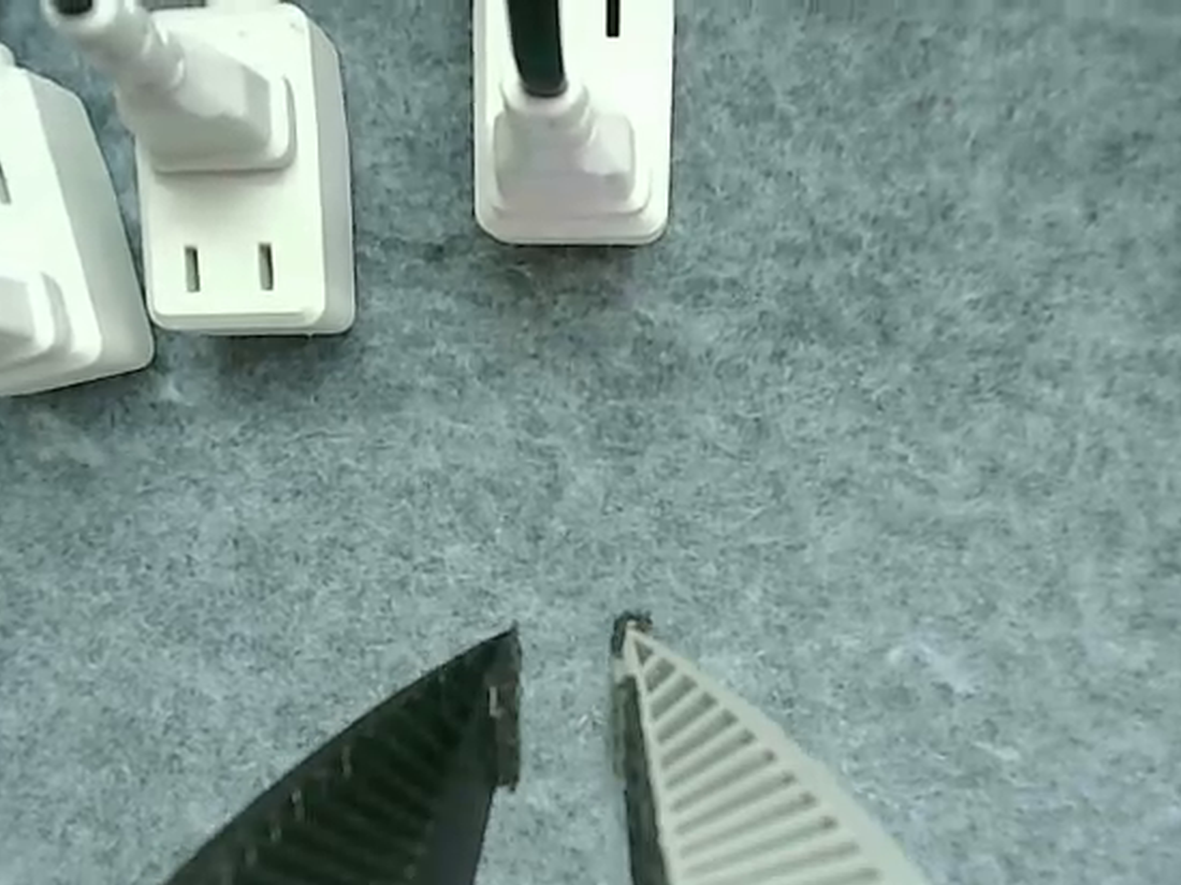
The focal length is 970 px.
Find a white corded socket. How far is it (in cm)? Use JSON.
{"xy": [570, 149], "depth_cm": 11.9}
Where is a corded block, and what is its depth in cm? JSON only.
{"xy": [16, 299], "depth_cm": 14.6}
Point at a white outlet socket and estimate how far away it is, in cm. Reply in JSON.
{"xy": [617, 41], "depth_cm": 13.9}
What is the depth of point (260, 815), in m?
0.094
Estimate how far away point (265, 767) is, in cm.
19.0
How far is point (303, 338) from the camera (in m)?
0.173
